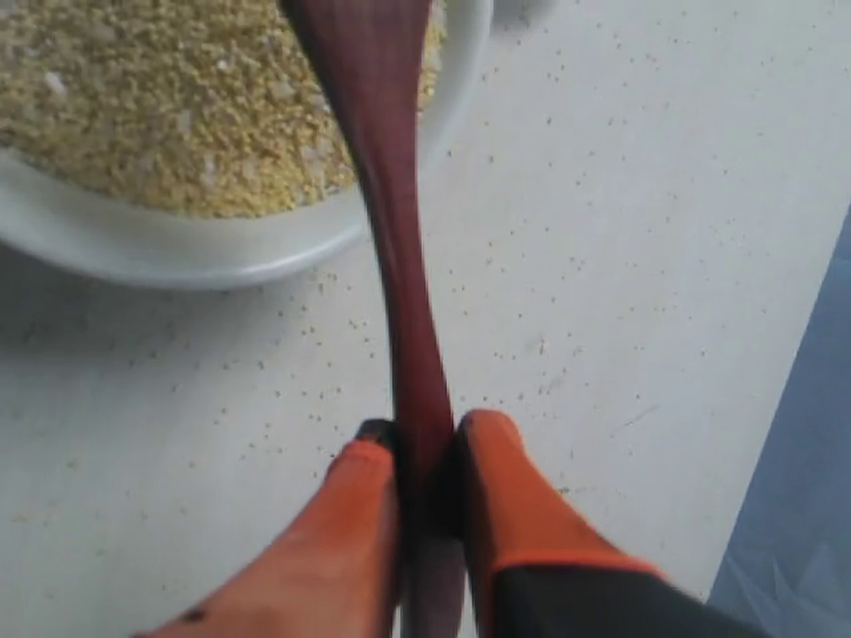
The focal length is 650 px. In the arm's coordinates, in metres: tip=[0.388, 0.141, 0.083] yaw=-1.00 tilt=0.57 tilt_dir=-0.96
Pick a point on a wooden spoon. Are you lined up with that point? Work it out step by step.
Wooden spoon: pixel (362, 45)
Where the gripper would land: (246, 305)
Offset right in the image ≈ -0.014 m (as if seen from straight overhead; perspective puts the point's pixel right of the landing spot)
Offset up in the image ≈ 0.073 m
Image right, in the arm's axes = (cos(yaw), sin(yaw)) = (cos(-1.00), sin(-1.00)) = (0.540, -0.841)
Image up, in the arm's axes = (-sin(yaw), cos(yaw)) = (0.841, 0.540)
Move = offset right * image right + offset up * image up = -0.014 * (0.540, -0.841) + 0.073 * (0.841, 0.540) = (0.054, 0.051) m
Target = tip + move = (0.388, 0.141) + (0.054, 0.051) = (0.442, 0.192) m
Length of the move = sqrt(0.054^2 + 0.051^2) = 0.074 m
Lined up (within 0.02 m)? 0.074 >= 0.02, so no
